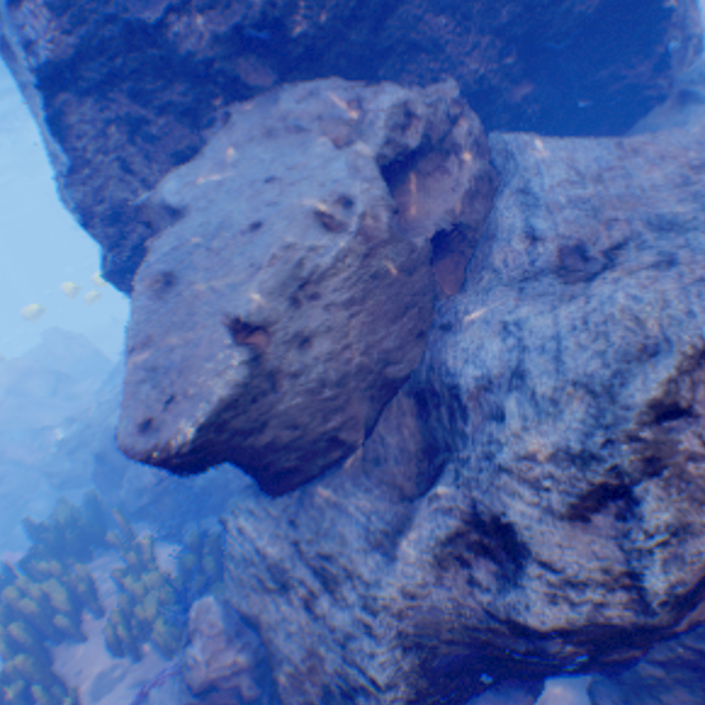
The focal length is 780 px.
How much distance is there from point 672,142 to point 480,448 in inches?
149

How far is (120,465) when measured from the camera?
13.3 meters

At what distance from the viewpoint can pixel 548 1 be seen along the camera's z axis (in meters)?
6.82

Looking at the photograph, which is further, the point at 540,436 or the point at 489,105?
the point at 489,105

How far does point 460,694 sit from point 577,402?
198cm

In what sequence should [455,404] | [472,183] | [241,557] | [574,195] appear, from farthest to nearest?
[472,183] > [574,195] > [241,557] > [455,404]

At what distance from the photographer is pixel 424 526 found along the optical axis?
474 centimetres

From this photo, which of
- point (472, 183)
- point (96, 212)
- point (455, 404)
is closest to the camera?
point (455, 404)

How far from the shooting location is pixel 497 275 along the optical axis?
18.6 feet

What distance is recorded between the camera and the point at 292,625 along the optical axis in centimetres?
522

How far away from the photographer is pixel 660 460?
4.04 meters

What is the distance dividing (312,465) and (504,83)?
4.44m

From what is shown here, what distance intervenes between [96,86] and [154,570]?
5.50 m

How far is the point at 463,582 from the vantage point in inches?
180

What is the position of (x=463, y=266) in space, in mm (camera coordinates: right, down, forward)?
(961, -743, 6454)

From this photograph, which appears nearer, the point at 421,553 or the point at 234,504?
the point at 421,553

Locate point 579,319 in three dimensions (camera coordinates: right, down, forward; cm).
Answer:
(138, -20, 451)

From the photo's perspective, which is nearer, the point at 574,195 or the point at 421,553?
the point at 421,553

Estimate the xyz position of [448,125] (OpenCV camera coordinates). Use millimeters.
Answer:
(833, -1933, 6377)

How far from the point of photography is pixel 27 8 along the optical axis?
6.42 meters

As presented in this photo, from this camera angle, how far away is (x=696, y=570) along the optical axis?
395 centimetres

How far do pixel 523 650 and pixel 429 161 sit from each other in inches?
151

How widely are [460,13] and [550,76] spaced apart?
153cm
